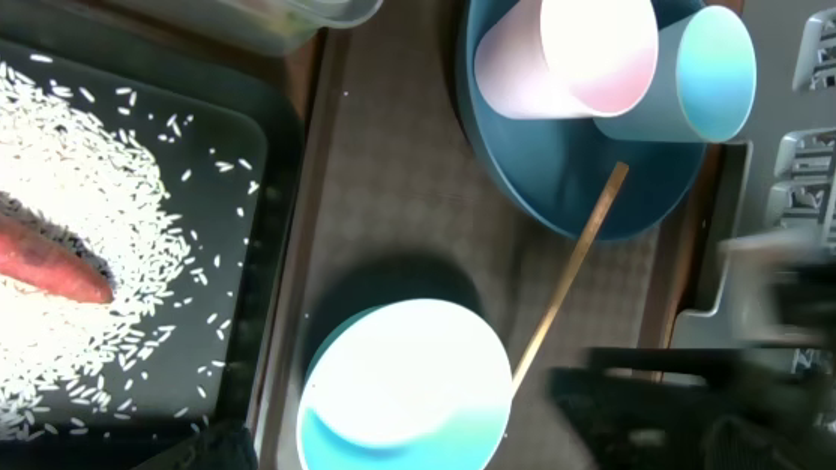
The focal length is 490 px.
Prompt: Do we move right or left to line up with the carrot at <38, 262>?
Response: left

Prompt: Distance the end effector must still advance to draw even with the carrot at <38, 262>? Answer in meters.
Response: 0.102 meters

